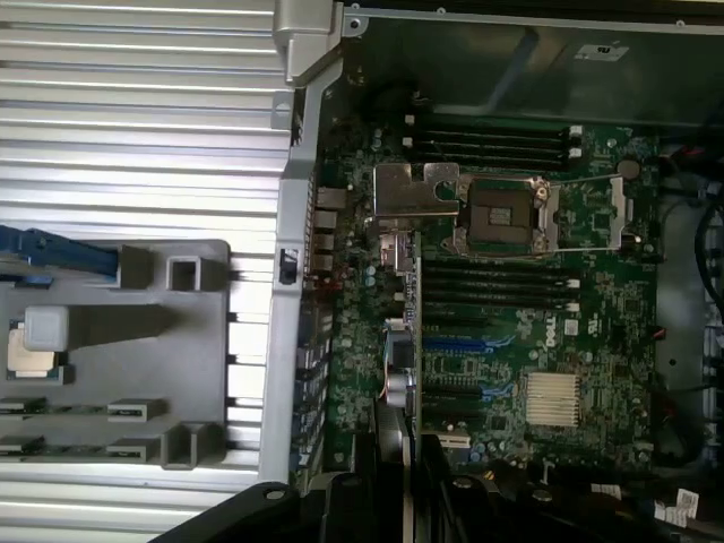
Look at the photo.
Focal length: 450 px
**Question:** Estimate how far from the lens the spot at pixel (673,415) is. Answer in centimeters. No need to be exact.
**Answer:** I'd estimate 39 centimeters.

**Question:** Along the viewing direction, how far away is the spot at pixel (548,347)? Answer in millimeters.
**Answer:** Depth: 391 millimeters.

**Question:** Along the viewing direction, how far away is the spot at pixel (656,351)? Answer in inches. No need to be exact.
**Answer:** Maybe 15 inches.

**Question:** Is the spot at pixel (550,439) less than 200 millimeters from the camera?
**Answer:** no

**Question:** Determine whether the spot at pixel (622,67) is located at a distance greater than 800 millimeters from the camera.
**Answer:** no

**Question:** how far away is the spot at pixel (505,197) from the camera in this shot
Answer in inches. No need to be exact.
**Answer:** That's 16 inches.

